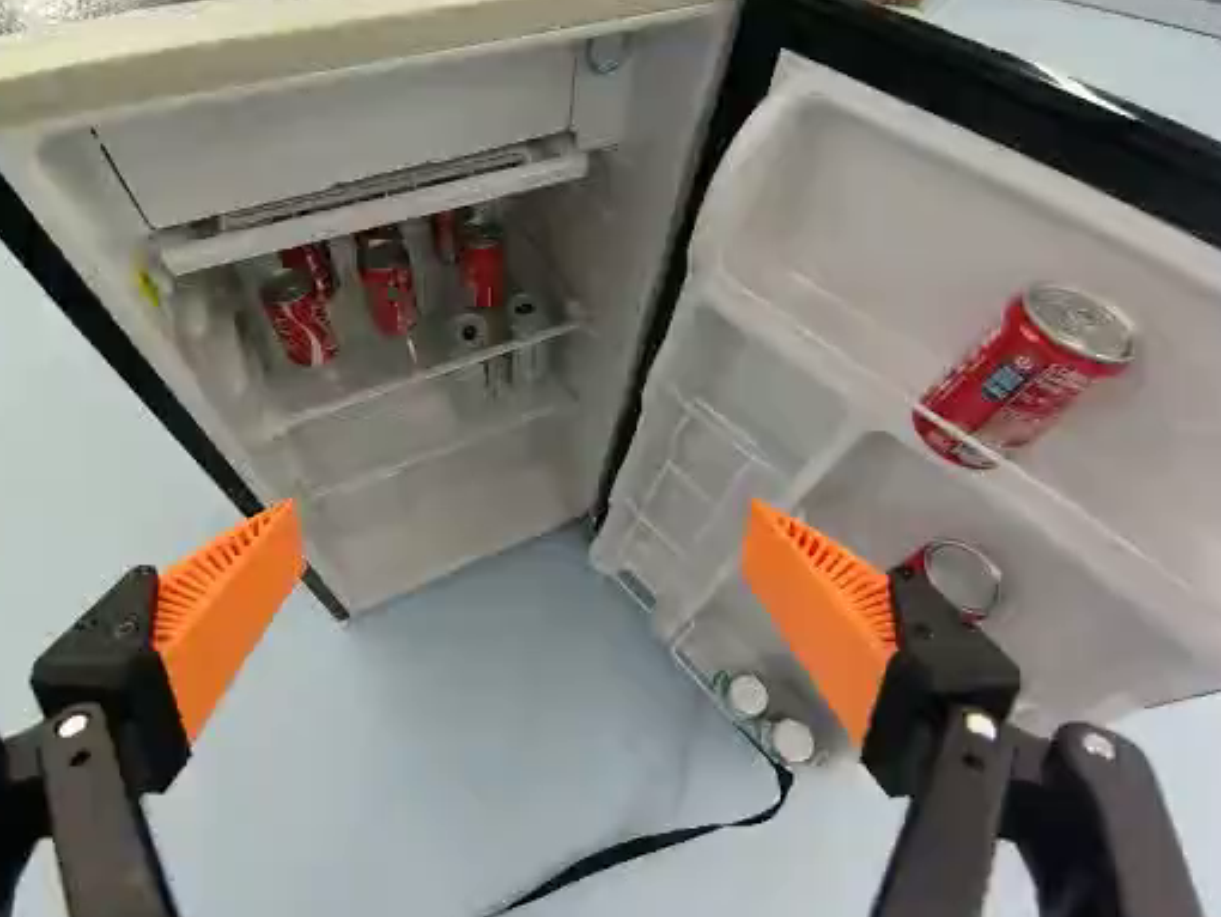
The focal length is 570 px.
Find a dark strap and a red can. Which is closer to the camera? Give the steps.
Dark strap: at (638, 843), depth ≈ 71.2 cm
Red can: at (1030, 374), depth ≈ 28.0 cm
Depths: 28.0 < 71.2
Answer: red can
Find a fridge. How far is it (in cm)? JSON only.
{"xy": [312, 15], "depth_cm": 28.3}
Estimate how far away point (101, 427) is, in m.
1.046
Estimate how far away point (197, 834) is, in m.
0.697
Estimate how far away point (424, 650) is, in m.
0.843
